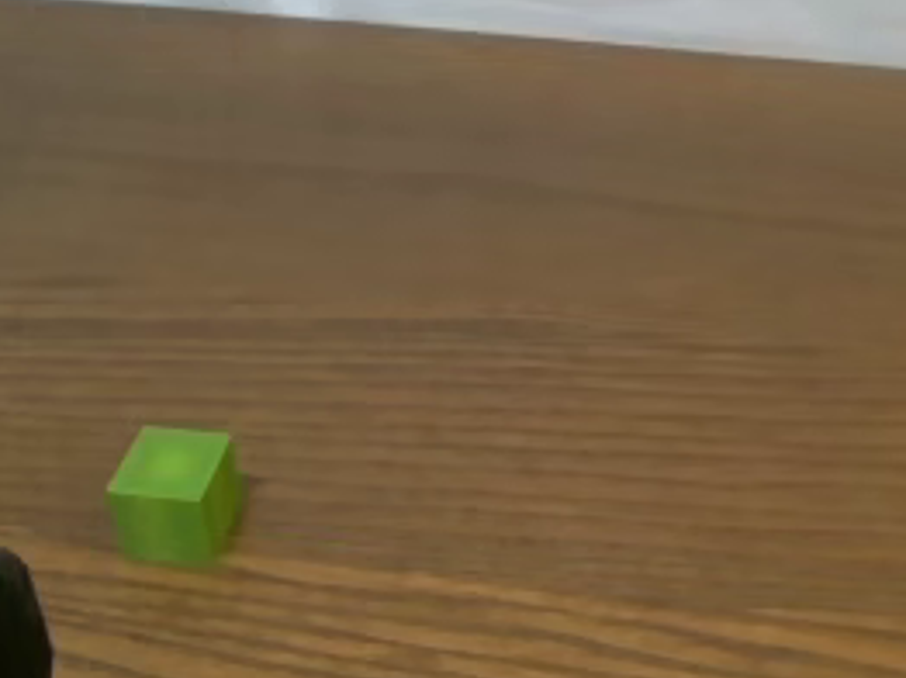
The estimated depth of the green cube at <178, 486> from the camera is 0.310 meters.
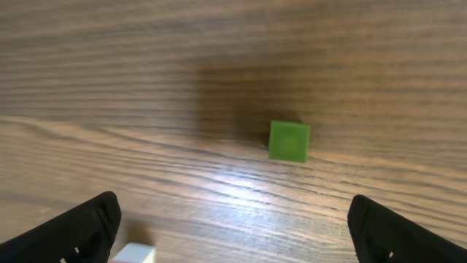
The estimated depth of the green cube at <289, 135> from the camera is 0.163 meters.
